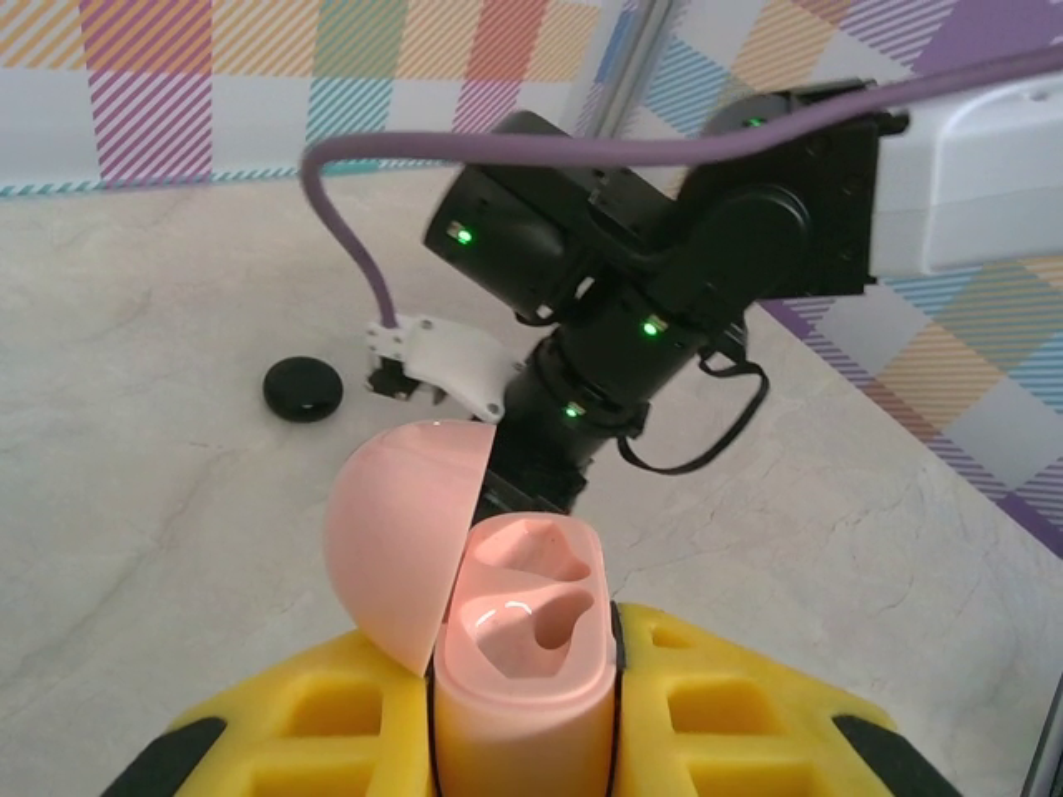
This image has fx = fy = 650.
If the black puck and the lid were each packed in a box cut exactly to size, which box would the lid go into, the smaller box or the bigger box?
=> The smaller box.
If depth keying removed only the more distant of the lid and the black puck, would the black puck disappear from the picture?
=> Yes.
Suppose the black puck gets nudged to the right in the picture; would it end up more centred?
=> Yes.
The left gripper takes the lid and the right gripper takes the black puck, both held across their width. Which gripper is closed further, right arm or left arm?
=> Left arm.
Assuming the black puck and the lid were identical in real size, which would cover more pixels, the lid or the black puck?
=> The lid.
